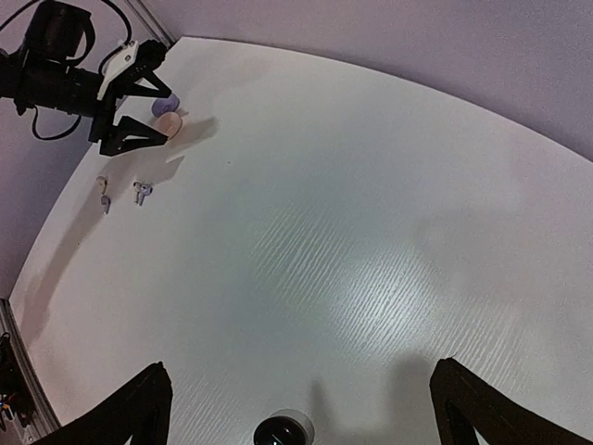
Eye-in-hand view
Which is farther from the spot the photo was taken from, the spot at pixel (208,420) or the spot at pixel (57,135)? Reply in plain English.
Of the spot at pixel (208,420) and the spot at pixel (57,135), the more distant from the viewpoint is the spot at pixel (57,135).

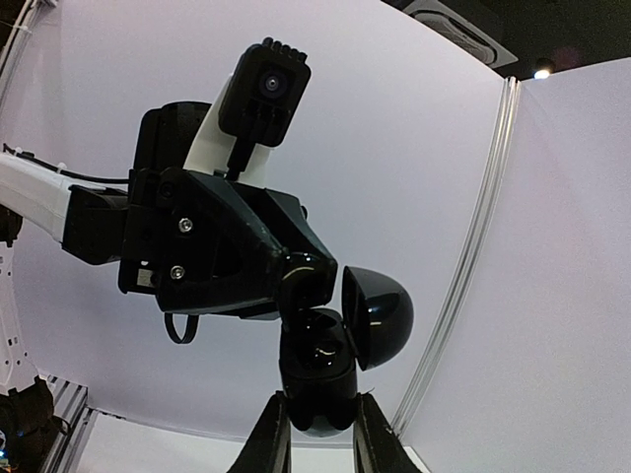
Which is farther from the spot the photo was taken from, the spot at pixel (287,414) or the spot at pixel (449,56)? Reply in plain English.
Of the spot at pixel (287,414) and the spot at pixel (449,56), the more distant from the viewpoint is the spot at pixel (449,56).

